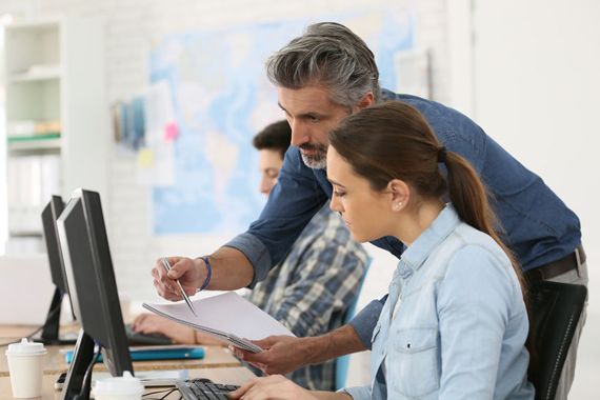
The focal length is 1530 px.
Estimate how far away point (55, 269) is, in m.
3.538
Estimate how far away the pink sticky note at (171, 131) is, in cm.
672.4
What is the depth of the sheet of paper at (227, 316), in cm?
275.9
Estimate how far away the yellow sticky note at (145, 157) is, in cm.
683.0
